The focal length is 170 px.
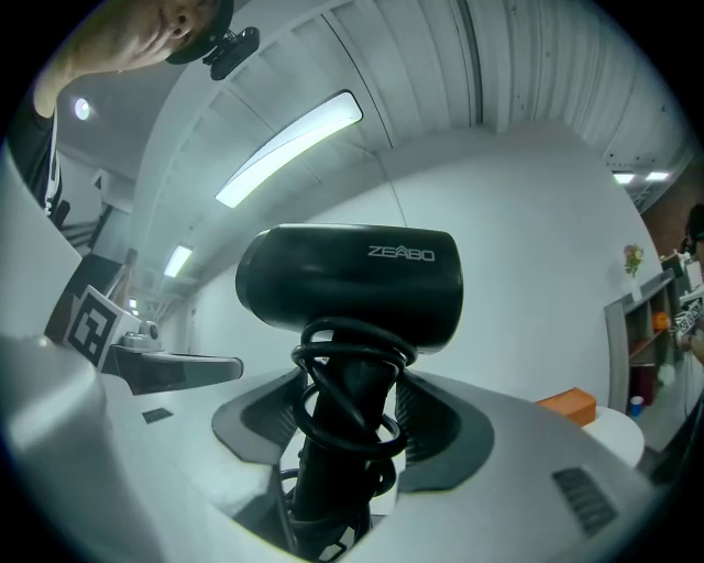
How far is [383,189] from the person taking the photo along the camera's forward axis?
1.103m

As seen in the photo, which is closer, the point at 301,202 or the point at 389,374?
the point at 389,374

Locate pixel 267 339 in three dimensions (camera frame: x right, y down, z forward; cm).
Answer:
(-69.6, 46.4, 124.8)

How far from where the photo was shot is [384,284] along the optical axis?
0.078 meters

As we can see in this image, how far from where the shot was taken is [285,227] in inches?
3.99

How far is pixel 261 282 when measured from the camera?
9.1 centimetres

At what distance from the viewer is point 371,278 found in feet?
0.262

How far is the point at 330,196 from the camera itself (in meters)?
1.333

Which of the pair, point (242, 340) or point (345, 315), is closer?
point (345, 315)

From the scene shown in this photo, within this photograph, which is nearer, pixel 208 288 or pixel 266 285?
pixel 266 285

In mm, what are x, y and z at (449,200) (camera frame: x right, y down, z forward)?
(586, -498, 863)

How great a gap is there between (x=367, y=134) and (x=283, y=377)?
158.0 cm

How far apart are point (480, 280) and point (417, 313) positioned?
2.794 ft

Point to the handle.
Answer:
[343, 440]

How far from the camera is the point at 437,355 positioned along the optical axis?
27.36 inches

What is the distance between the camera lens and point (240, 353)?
1.383 m

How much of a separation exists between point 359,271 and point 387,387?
6.7 centimetres

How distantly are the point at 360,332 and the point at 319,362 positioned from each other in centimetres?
2.9
